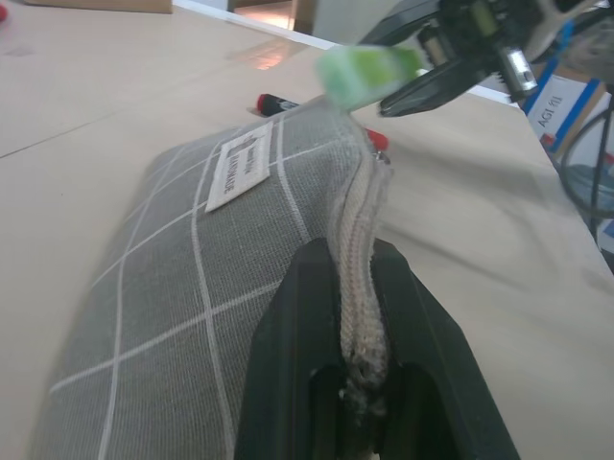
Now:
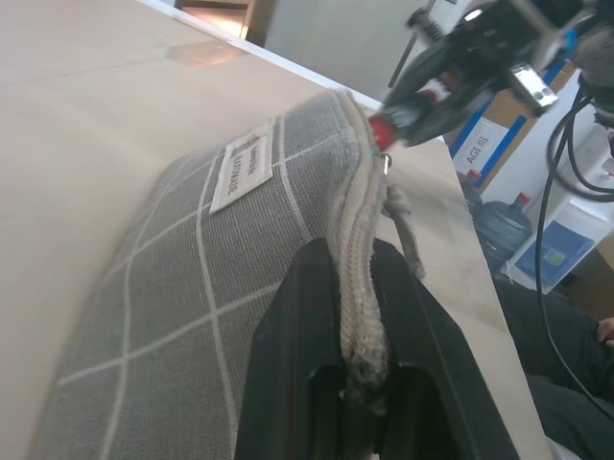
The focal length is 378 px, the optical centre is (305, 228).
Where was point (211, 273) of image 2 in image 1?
moved
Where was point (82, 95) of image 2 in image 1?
[178, 108]
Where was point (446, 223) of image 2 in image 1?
[536, 192]
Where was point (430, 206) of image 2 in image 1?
[516, 176]
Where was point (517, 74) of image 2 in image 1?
moved
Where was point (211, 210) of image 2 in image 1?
moved
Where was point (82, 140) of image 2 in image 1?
hidden
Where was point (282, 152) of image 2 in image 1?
moved
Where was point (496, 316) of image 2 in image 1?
[607, 281]
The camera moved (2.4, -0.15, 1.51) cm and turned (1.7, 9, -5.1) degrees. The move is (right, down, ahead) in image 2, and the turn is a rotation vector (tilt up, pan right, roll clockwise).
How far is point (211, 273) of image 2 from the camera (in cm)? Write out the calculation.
Match in image 1: it moved, so can't triangulate
Estimated depth ≈ 12.1 cm
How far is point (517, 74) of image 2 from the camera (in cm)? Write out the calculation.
Match in image 1: it moved, so can't triangulate
Estimated depth ≈ 22.2 cm
